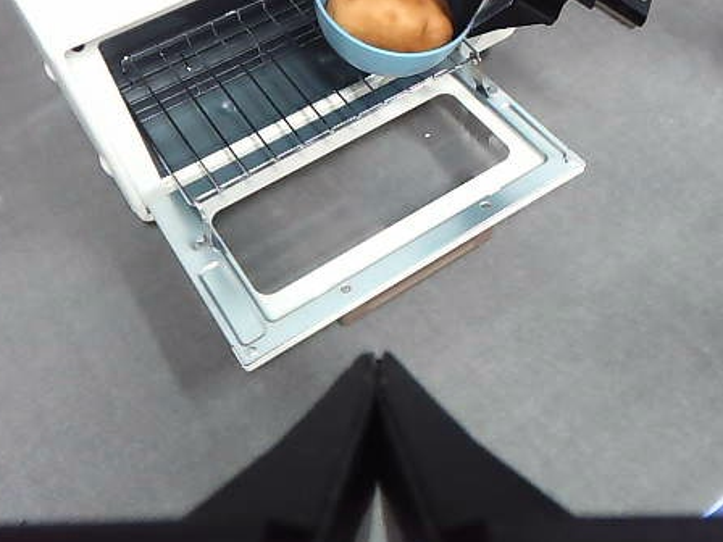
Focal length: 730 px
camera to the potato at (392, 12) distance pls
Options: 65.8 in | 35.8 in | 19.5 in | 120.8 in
19.5 in

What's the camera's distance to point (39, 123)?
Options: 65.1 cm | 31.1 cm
65.1 cm

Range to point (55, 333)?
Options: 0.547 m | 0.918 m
0.547 m

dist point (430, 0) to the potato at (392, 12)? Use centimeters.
3.1 cm.

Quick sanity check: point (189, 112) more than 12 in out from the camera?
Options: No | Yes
Yes

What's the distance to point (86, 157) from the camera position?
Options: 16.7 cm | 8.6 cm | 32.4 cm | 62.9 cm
62.9 cm

